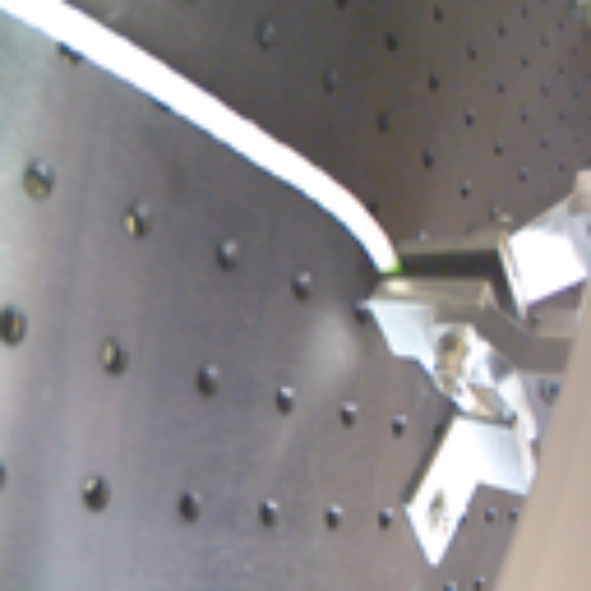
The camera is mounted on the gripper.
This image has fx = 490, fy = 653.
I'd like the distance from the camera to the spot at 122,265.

It's roughly 11 centimetres from the lens.

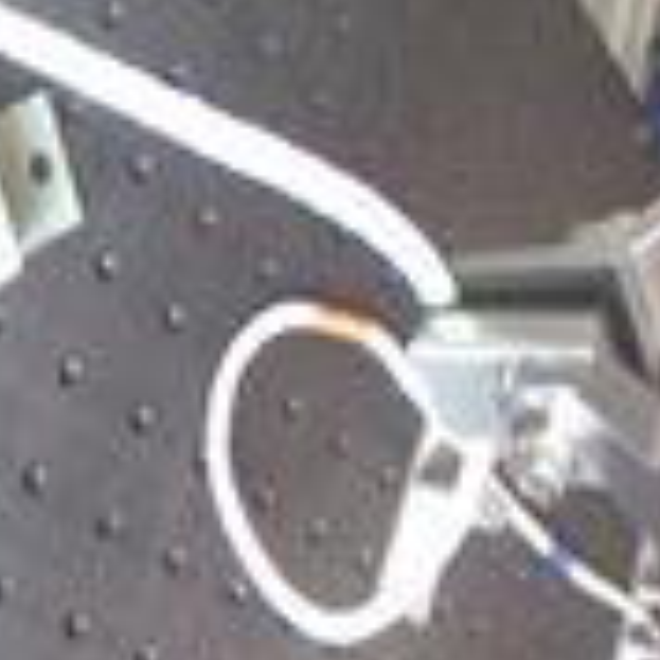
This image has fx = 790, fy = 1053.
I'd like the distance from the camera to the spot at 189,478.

It's roughly 24 centimetres from the lens.

